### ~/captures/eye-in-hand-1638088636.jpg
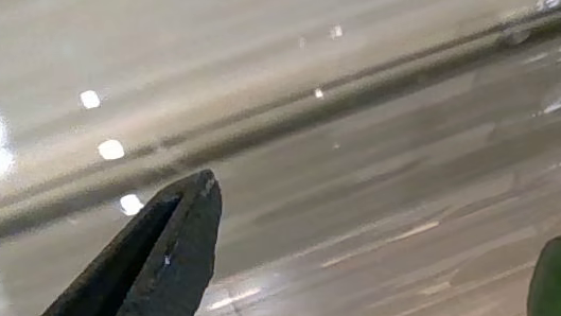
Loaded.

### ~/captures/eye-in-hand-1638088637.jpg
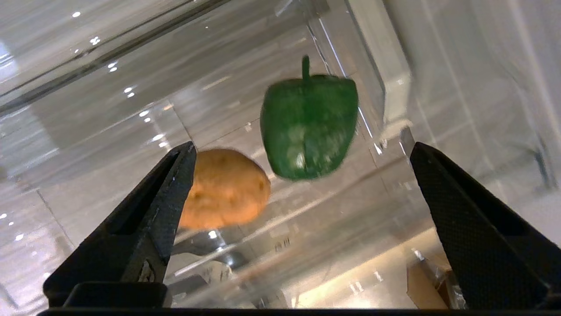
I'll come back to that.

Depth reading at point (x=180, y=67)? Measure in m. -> 0.296 meters.
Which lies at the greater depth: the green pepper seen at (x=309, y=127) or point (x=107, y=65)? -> Point (x=107, y=65).
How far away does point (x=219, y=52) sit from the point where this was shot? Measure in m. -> 0.297 meters.
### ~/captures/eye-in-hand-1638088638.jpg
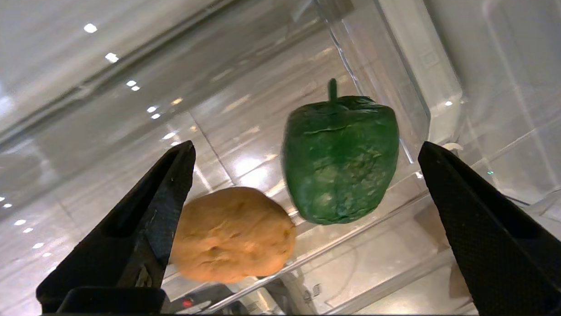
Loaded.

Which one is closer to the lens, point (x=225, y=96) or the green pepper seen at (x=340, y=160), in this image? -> The green pepper seen at (x=340, y=160).
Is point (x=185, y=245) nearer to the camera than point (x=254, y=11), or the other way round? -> Point (x=185, y=245).
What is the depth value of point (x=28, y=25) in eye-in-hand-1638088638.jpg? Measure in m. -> 0.208 meters.
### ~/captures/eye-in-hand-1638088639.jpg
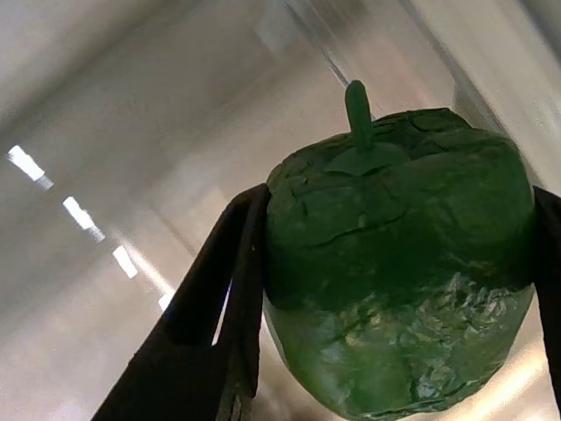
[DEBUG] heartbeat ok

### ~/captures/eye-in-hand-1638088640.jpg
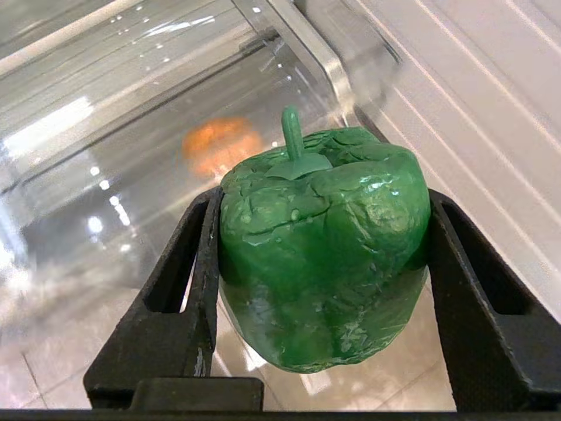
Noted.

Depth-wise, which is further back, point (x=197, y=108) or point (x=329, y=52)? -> Point (x=197, y=108).
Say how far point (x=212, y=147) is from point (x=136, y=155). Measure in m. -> 0.185 meters.
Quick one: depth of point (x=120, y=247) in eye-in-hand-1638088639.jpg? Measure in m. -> 0.240 meters.
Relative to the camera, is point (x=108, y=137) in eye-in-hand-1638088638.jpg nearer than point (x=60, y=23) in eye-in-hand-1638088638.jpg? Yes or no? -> No.
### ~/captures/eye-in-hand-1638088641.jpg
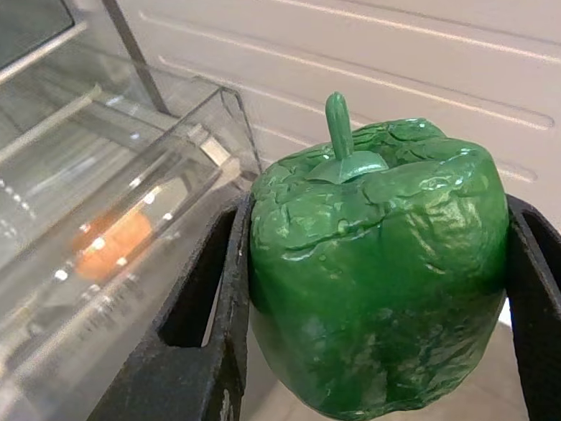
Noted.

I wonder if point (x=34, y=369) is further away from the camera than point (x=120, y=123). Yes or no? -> No.
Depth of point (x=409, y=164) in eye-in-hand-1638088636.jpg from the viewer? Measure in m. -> 0.337 meters.
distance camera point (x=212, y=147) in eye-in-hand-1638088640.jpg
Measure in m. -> 0.414 meters.
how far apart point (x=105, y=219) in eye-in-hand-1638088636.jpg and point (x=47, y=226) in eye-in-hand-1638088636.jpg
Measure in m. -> 0.028 meters.
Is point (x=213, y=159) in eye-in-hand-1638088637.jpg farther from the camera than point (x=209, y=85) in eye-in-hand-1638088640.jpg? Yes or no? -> No.
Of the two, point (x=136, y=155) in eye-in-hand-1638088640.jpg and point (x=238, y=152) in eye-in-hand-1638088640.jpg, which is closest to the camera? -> Point (x=238, y=152) in eye-in-hand-1638088640.jpg.
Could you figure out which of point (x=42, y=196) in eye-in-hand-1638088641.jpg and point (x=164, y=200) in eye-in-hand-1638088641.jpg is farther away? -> Point (x=42, y=196) in eye-in-hand-1638088641.jpg.
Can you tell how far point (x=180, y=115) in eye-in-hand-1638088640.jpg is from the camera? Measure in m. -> 0.561 meters.
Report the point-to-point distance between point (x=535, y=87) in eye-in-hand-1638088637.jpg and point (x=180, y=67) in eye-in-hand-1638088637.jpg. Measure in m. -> 0.286 meters.
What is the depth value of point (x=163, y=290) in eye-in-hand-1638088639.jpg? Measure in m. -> 0.243 meters.
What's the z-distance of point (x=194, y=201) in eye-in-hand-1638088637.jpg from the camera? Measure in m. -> 0.198 meters.
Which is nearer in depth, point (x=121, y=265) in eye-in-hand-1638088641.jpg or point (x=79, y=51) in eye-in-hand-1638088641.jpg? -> Point (x=121, y=265) in eye-in-hand-1638088641.jpg.
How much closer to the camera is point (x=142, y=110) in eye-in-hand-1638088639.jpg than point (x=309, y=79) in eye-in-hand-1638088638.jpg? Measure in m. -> 0.039 meters.
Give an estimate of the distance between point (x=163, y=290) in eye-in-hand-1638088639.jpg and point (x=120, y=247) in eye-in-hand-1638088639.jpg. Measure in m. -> 0.028 meters.
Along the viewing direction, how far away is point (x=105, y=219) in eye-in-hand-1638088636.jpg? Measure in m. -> 0.353 meters.
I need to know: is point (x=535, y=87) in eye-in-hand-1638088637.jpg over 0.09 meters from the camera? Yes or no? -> Yes.
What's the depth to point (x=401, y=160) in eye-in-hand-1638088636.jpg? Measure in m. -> 0.338 meters.
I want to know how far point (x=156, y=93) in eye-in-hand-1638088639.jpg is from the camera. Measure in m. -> 0.230 meters.
